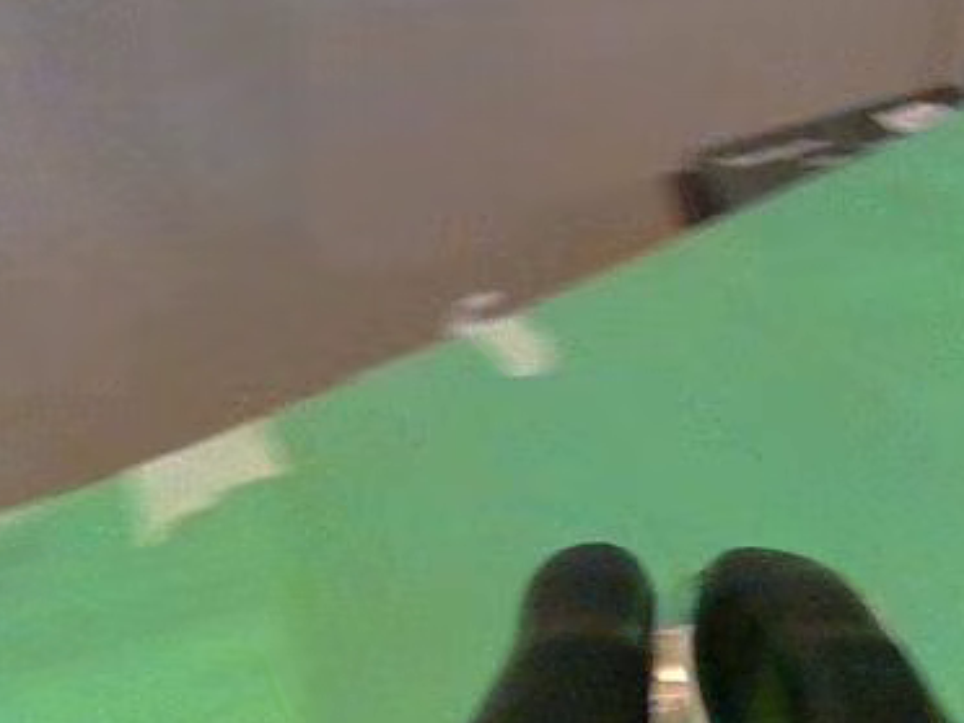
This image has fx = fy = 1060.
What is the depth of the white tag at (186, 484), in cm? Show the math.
Real size ≈ 4.7 cm
Edge pixels: (137, 509), (276, 440)
Size in pixels = sqrt((276 - 137)^2 + (509 - 440)^2) = 155 px
Distance = focal length * real size / size in pixels = 1060 * 4.7 / 155 = 32.1 cm
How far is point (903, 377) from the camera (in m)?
0.333
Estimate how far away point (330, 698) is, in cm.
27.5
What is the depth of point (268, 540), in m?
0.312
